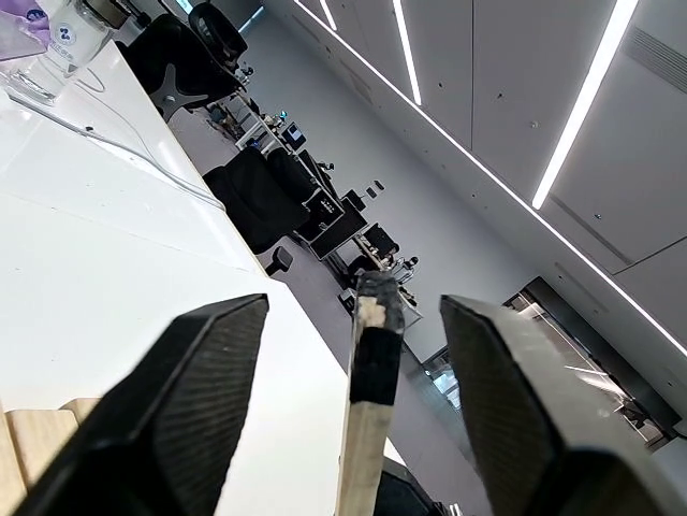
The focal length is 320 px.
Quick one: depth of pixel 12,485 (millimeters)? 158 mm
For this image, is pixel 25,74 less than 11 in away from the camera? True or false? False
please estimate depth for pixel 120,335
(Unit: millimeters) 310 mm
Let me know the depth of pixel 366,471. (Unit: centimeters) 8.4 cm
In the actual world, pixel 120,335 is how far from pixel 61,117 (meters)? 0.409 m
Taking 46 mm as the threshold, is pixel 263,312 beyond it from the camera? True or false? True
